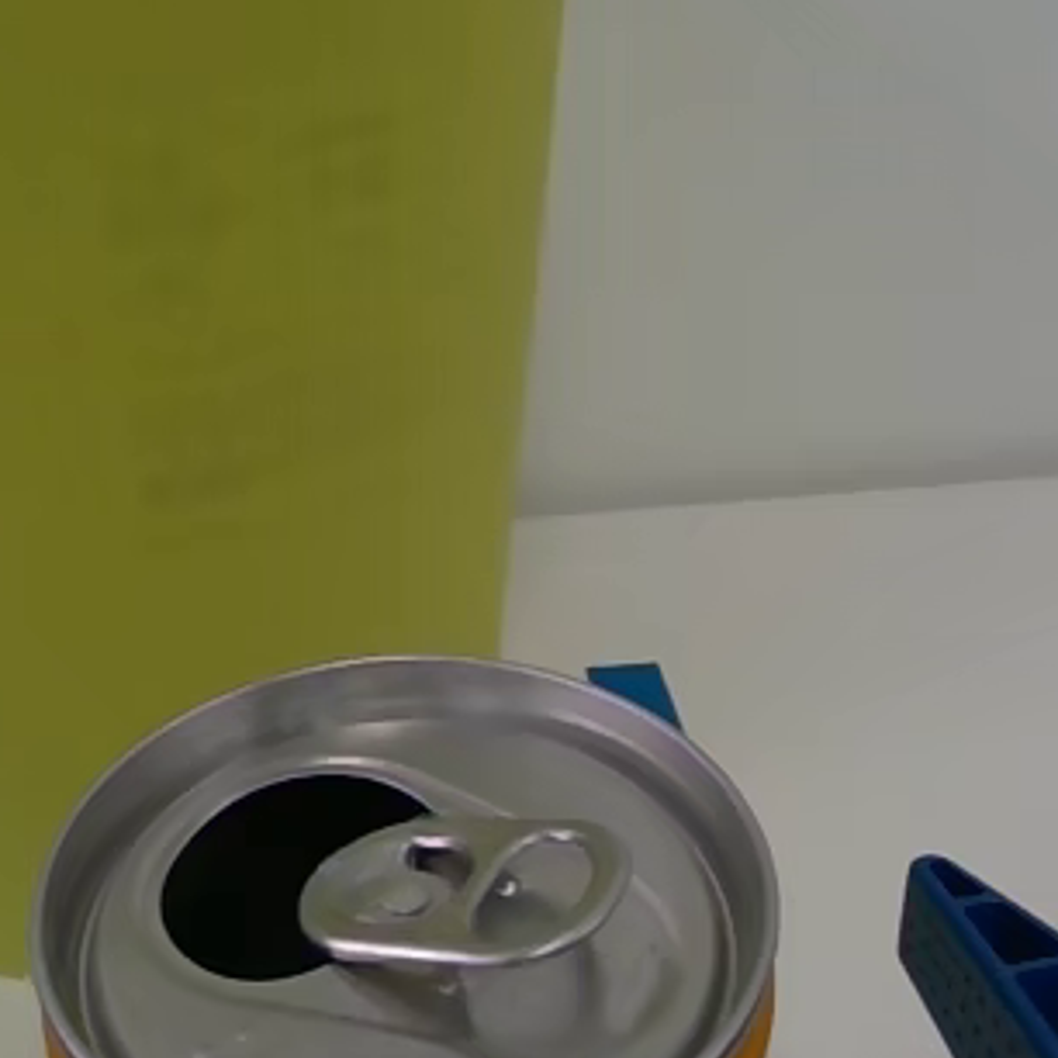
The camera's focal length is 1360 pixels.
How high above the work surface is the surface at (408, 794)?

13.1 cm

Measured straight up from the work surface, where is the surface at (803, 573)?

0.0 cm

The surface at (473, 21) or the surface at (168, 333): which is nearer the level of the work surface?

The surface at (168, 333)

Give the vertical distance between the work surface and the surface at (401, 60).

16.6 cm

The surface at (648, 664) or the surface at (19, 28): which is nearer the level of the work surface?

The surface at (648, 664)

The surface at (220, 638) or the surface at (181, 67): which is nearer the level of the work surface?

The surface at (220, 638)

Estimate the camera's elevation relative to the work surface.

20.0 cm

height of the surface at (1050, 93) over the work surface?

12.0 cm

